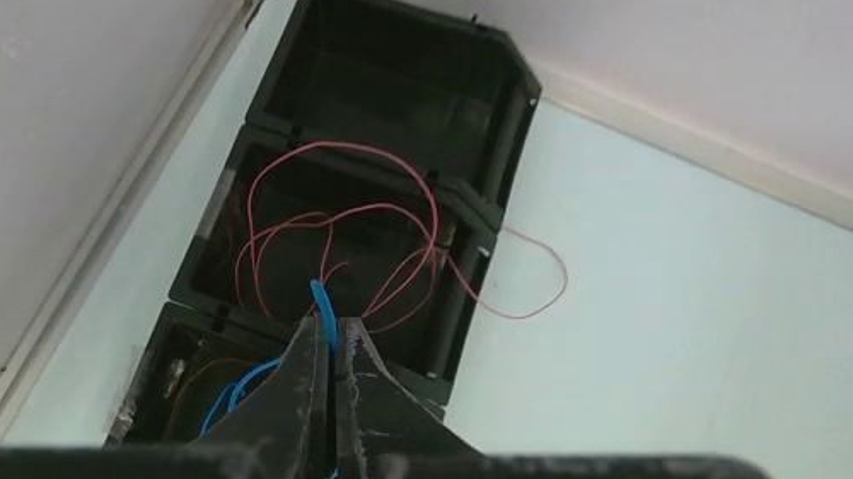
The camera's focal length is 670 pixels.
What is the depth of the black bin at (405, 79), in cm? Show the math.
Actual size ≈ 18.1 cm
Opposite edges: (282, 36), (523, 141)
Size in pixels = √((523 − 282)² + (141 − 36)²) = 263 px
Distance = focal length × actual size ÷ size in pixels = 670 × 18.1 ÷ 263 = 46.1 cm
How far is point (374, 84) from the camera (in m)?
0.507
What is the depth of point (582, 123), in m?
0.510
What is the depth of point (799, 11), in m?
0.375
